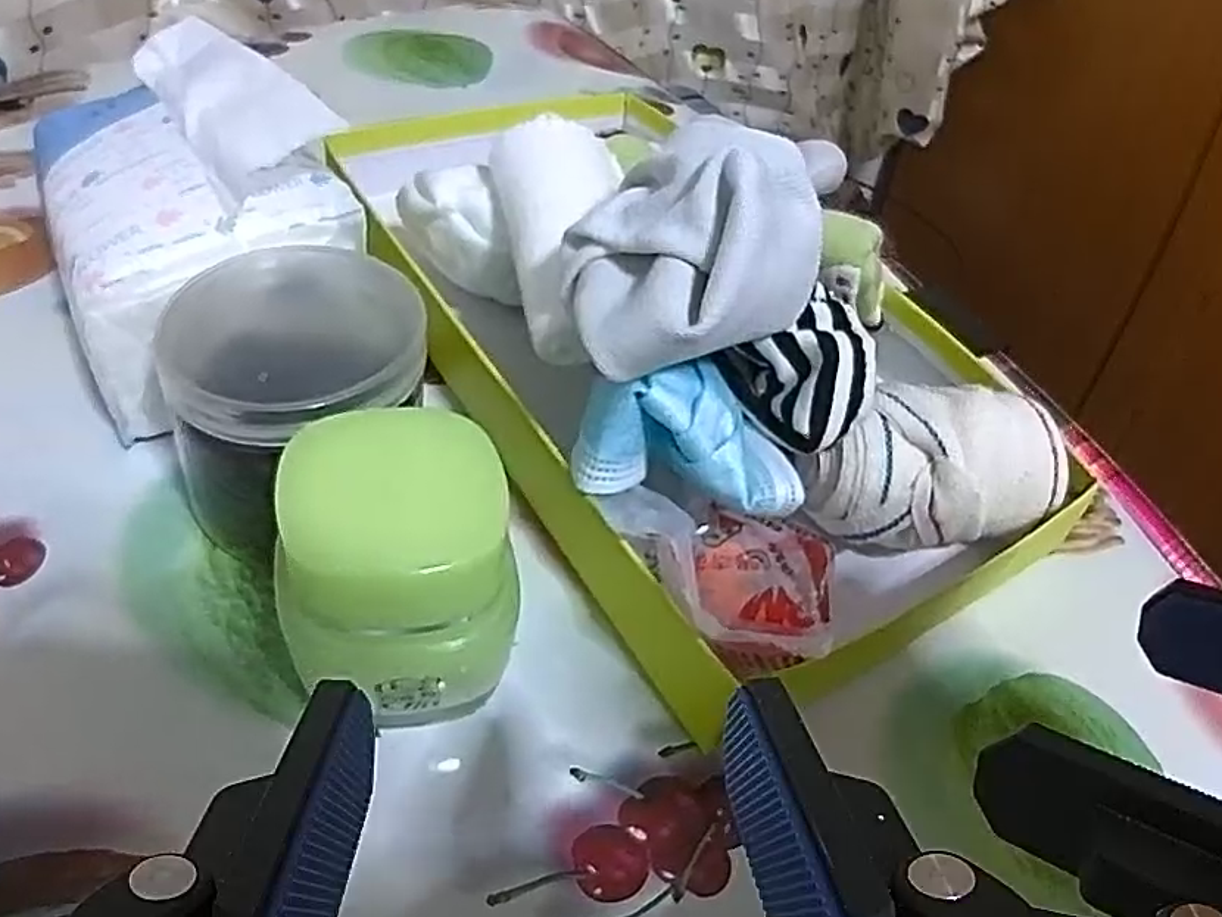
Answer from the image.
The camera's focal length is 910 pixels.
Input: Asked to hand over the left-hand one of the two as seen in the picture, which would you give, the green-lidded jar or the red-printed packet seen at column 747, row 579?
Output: The green-lidded jar
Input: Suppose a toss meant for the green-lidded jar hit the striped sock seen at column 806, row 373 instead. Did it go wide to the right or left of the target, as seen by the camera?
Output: Right
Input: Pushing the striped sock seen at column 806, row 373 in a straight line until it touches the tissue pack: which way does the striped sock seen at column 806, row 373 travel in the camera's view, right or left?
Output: Left
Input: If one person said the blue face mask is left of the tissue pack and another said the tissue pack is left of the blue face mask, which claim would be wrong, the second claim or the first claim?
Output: The first claim
